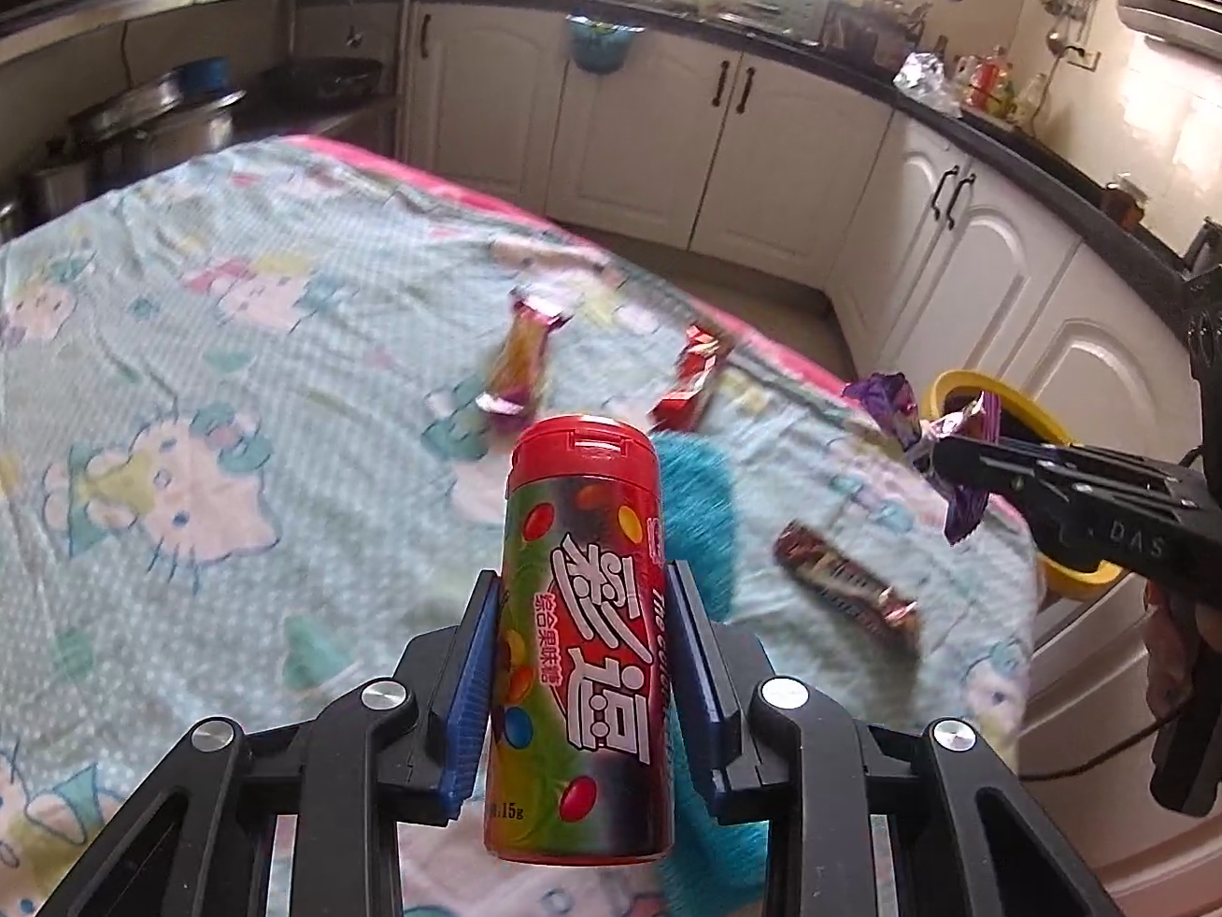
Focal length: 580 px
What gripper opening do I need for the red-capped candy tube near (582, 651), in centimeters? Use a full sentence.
The red-capped candy tube near (582, 651) is approximately 3.1 cm in width.
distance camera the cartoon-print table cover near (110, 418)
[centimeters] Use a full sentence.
The distance from the camera to the cartoon-print table cover near (110, 418) is 21.8 cm.
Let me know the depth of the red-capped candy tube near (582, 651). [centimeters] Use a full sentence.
The red-capped candy tube near (582, 651) is at a depth of 9.5 cm.
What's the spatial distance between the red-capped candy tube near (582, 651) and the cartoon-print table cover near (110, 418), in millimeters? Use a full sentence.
distance from the red-capped candy tube near (582, 651) to the cartoon-print table cover near (110, 418) is roughly 267 mm
